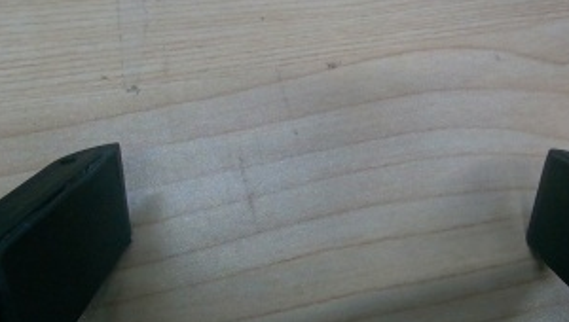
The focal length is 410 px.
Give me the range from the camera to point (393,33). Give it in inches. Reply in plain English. The camera is separated from point (393,33) by 4.8 inches.
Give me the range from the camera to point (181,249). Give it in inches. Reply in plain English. The camera is separated from point (181,249) by 3.9 inches.
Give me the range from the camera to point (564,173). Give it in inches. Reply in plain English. The camera is separated from point (564,173) by 3.0 inches.
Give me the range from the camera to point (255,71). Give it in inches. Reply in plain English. The camera is separated from point (255,71) by 4.6 inches.
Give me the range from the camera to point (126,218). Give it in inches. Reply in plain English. The camera is separated from point (126,218) by 3.5 inches.
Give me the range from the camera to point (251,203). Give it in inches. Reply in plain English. The camera is separated from point (251,203) by 4.0 inches.
